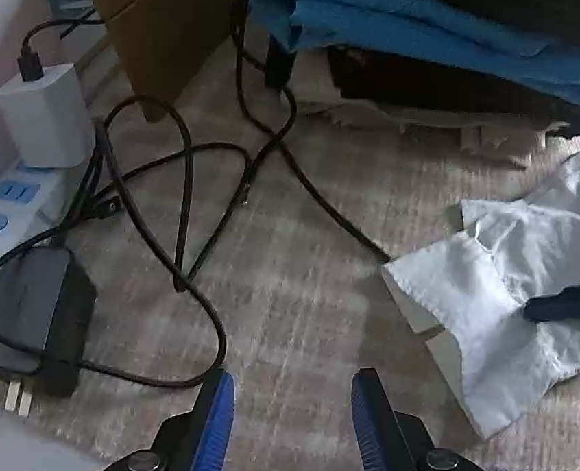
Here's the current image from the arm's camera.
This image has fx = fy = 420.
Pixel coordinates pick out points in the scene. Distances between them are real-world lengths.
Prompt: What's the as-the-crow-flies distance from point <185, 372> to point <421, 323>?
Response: ~11.6 cm.

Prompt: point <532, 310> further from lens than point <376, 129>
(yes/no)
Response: No.

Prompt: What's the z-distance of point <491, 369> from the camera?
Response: ~17.9 cm.

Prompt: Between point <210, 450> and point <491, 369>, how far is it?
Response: ~15.0 cm.

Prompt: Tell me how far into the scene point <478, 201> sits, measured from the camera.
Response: ~24.1 cm.

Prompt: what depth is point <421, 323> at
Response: ~19.7 cm.

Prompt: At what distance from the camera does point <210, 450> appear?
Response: ~8.3 cm.

